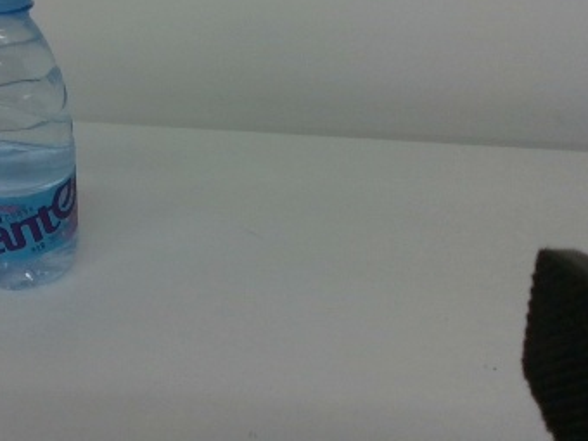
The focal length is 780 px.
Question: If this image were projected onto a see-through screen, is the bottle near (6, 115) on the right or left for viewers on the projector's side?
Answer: Left.

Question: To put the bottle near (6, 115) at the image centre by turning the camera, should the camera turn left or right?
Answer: Left.

